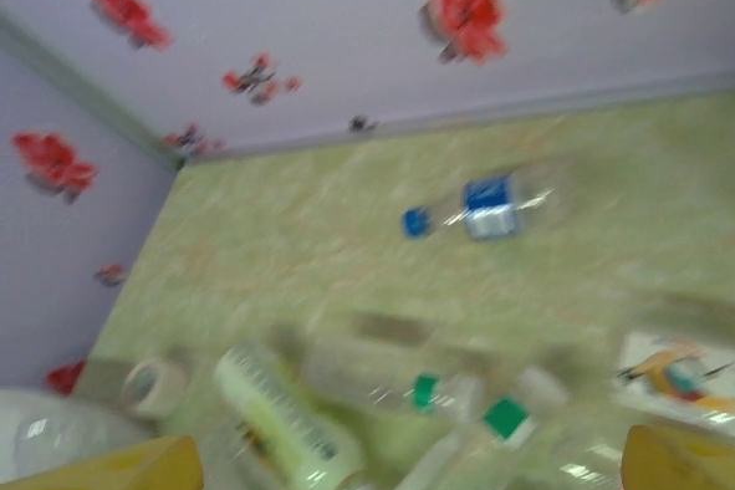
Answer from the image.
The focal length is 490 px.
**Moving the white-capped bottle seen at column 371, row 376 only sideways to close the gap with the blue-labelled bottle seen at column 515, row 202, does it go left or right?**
Right

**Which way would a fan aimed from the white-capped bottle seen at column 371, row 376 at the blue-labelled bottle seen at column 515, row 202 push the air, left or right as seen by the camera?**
Right

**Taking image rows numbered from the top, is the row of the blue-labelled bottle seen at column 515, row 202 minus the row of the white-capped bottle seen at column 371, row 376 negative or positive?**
Negative

